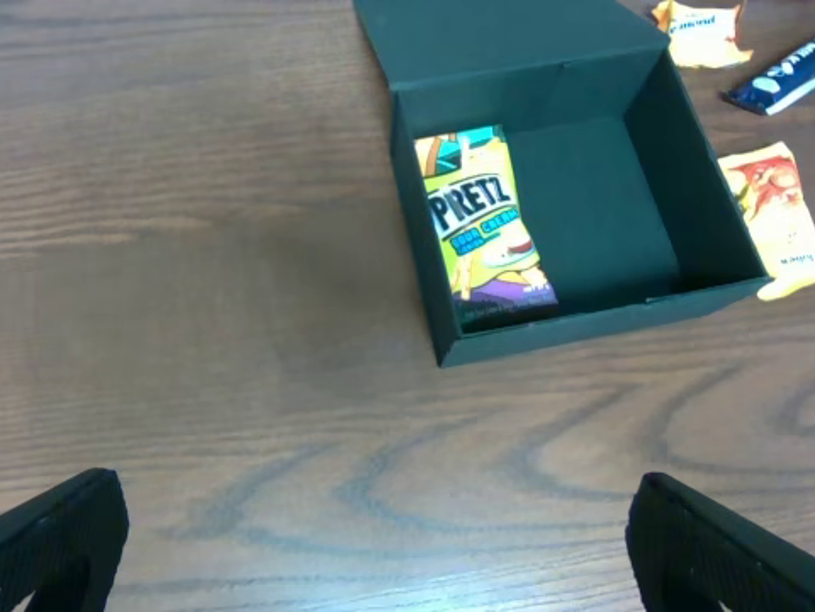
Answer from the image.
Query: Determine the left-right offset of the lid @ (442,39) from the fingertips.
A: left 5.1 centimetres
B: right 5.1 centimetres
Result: B
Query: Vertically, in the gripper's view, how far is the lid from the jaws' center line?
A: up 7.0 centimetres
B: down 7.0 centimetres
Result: A
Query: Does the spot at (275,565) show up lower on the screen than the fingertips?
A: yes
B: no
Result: A
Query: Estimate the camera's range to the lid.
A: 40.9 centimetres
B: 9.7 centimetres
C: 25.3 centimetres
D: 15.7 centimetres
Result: A
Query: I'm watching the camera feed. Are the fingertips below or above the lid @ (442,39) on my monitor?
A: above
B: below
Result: B
